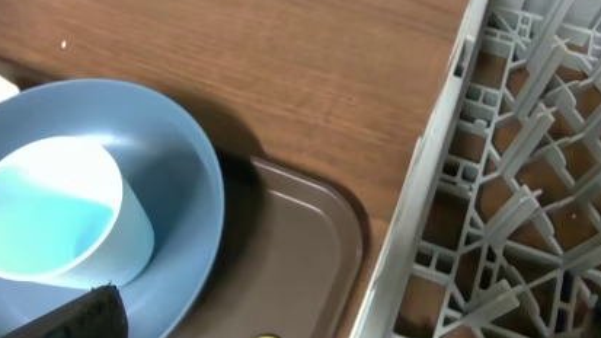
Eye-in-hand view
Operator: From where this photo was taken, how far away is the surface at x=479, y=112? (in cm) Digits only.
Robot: 34.0
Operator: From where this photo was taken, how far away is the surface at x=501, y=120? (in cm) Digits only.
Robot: 33.3
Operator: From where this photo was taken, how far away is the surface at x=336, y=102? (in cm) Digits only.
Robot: 36.9
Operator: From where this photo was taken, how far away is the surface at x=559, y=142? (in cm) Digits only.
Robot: 31.3
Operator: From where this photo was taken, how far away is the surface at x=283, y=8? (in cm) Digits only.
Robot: 41.7
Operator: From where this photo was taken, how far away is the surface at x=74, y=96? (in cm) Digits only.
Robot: 33.5
